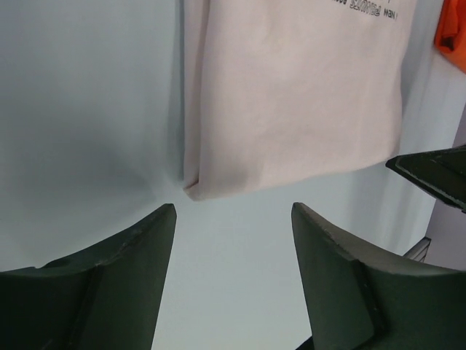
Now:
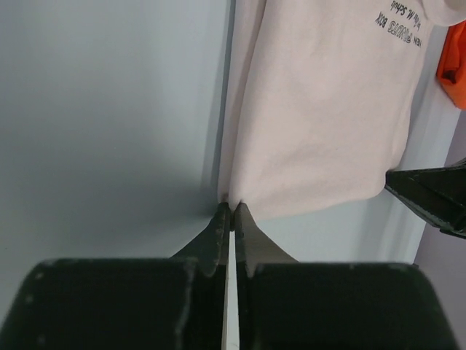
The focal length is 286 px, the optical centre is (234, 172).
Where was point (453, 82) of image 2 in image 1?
[451, 49]
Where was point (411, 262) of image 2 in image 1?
[422, 236]
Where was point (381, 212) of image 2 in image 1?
[377, 186]
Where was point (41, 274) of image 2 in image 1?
on the gripper
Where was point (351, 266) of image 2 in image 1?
on the gripper
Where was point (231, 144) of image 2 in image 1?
[192, 130]
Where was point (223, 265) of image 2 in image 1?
on the gripper
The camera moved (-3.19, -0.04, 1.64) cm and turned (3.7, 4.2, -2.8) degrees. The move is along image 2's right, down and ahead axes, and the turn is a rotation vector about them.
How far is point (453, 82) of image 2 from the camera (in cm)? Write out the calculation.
Match in image 1: (451, 49)
Lens distortion: small
With the camera's turn undone = (451, 49) rotated by (-3.7, -4.2, 2.8) degrees = (420, 85)
Parallax in x = 420 - 453 = -33 px
Pixels from centre = 420 - 234 = 186 px
Depth = (focal length * move right - pixels from centre * move ahead) / parallax = (286 * (-3.19) - 186 * 1.64) / (-33) = (-912.34 - 305.04) / (-33) = -1217.38 / (-33) = 36.9 cm
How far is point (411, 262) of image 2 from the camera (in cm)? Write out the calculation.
Match in image 1: (422, 236)
Lens distortion: small
With the camera's turn undone = (422, 236) rotated by (-3.7, -4.2, 2.8) degrees = (393, 261)
Parallax in x = 393 - 411 = -18 px
Pixels from centre = 393 - 234 = 159 px
Depth = (focal length * move right - pixels from centre * move ahead) / parallax = (286 * (-3.19) - 159 * 1.64) / (-18) = (-912.34 - 260.76) / (-18) = -1173.1 / (-18) = 65.2 cm
